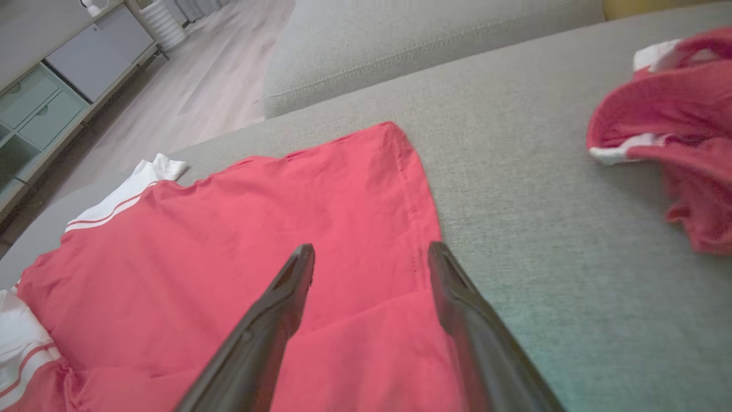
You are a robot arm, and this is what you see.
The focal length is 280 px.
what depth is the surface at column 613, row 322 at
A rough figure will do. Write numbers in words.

twelve centimetres

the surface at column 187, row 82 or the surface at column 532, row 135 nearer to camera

the surface at column 532, row 135

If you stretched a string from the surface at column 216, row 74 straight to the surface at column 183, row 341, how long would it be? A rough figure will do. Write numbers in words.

two hundred six centimetres

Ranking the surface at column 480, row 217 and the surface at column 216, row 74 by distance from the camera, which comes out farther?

the surface at column 216, row 74

